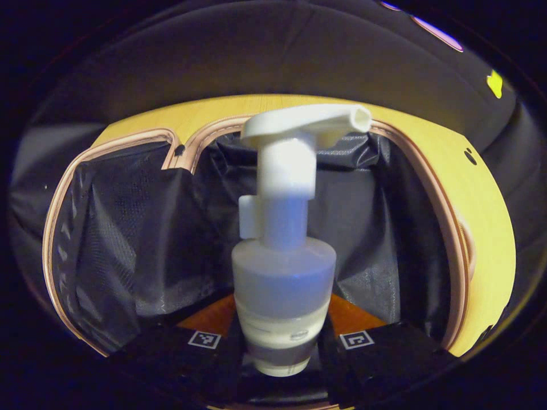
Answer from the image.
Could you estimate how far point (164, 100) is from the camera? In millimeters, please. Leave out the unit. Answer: 284
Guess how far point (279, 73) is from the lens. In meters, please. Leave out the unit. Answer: 0.245
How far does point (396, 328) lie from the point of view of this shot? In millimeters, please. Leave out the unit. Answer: 55
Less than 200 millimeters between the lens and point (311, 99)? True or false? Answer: False.
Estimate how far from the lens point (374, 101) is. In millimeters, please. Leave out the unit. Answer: 301
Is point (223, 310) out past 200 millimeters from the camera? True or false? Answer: False.
